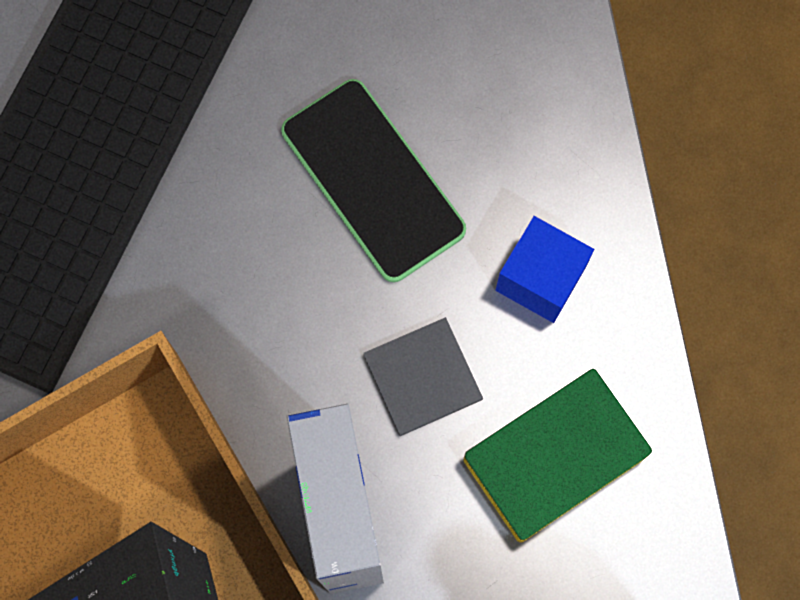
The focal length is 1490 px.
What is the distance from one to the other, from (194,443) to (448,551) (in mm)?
197

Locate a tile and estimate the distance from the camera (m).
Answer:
[423, 376], 1.075 m

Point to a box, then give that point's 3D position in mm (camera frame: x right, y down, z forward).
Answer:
[334, 499], at (-38, 117, 875)

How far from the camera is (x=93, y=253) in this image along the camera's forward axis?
1087 millimetres

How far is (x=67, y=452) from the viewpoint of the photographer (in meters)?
1.07

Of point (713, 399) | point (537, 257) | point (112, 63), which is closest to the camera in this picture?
point (537, 257)

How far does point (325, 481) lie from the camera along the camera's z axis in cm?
87.7

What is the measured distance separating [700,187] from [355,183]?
2.796ft

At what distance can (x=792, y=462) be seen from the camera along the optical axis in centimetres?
177.3

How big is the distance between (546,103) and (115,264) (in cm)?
34.5

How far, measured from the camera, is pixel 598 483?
1037 millimetres

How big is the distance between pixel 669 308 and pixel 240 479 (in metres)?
0.34

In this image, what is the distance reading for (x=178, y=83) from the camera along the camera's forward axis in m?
1.12

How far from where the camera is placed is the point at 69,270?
1087mm

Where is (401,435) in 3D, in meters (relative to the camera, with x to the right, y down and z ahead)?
(0.001, 0.097, 1.069)

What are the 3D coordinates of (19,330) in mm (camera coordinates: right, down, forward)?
(-274, 22, 1073)

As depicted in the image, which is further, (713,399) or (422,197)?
(713,399)

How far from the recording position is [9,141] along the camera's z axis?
1107 millimetres
